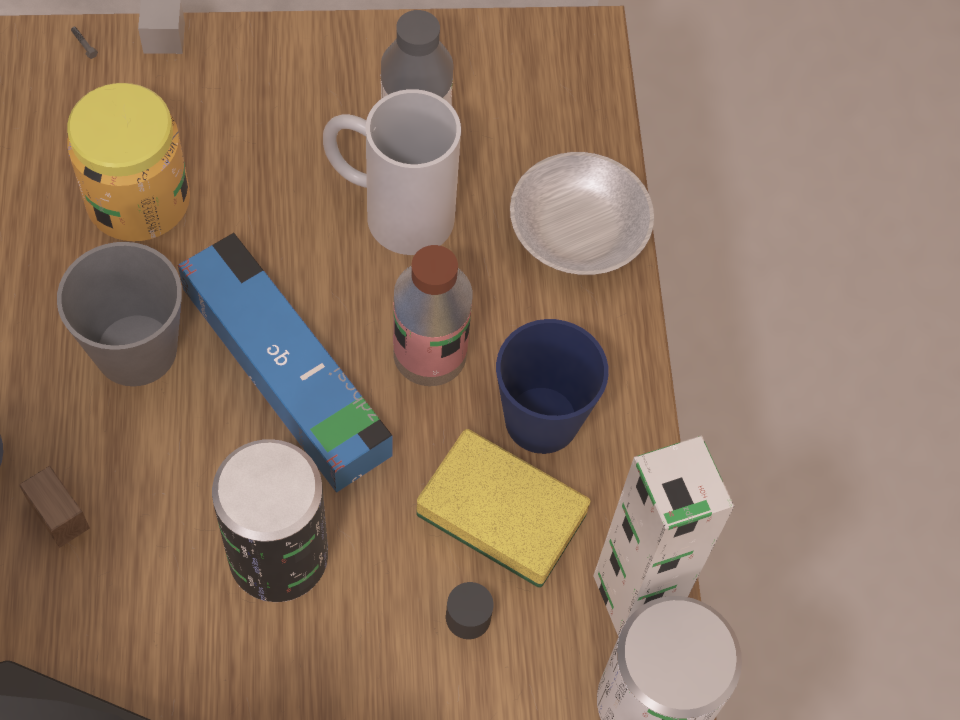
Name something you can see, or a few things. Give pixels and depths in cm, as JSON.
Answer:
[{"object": "cap", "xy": [469, 610], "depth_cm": 103.8}, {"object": "box", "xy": [286, 362], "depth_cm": 110.2}]

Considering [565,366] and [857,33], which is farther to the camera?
[857,33]

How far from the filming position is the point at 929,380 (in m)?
2.001

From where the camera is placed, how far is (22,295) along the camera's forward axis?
115.6cm

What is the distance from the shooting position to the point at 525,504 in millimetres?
1075

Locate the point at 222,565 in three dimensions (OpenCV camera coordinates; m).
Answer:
(-0.171, 0.137, 1.072)

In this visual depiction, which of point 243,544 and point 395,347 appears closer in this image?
point 243,544

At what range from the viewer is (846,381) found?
1.995 metres

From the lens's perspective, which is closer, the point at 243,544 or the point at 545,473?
the point at 243,544

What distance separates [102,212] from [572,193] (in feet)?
1.133

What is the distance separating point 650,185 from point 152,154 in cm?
110.9

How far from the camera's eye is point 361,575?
1074 mm

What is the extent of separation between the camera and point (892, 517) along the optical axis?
1.915 meters

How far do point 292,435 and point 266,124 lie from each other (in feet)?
0.860

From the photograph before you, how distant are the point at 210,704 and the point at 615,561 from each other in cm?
27.4

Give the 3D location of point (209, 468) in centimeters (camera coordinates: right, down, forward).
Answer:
(-18.5, 7.4, 110.3)

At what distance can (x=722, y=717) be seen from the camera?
179.5cm

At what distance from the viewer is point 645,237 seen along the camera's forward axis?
1.177 metres
